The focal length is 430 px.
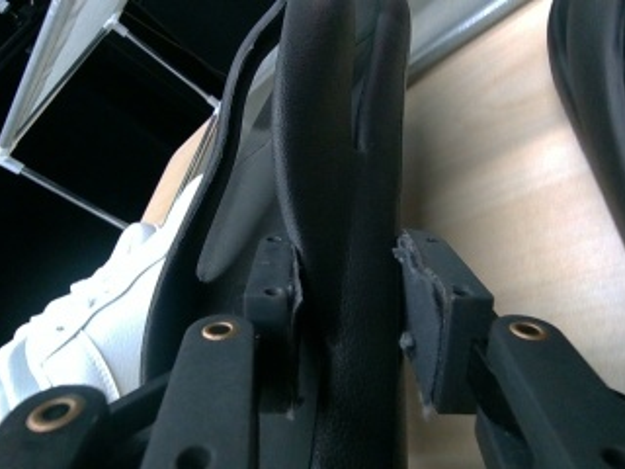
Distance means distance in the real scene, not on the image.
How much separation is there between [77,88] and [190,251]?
5.432ft

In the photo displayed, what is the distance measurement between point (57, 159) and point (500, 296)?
151.9 cm

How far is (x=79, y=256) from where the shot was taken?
4.240 feet

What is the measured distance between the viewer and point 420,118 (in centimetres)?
24.5

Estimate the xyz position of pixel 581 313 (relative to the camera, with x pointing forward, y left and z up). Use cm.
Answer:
(13.1, -8.3, -2.4)

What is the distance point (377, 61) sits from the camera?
0.143 metres

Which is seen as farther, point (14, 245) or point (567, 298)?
point (14, 245)

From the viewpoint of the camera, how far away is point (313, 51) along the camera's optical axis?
10.5cm

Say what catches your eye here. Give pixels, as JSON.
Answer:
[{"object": "metal rack", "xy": [65, 59]}]

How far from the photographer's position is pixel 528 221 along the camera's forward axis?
16.0cm

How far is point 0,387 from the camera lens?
23.6cm

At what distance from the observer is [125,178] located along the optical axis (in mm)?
1518

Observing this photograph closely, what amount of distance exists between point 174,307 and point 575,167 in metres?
0.151

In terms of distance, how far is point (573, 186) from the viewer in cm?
15.4

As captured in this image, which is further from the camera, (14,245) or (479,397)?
(14,245)

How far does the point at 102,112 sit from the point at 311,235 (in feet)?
5.599

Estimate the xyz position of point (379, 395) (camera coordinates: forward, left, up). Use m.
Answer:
(0.079, -0.013, -0.030)

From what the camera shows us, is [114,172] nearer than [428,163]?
No
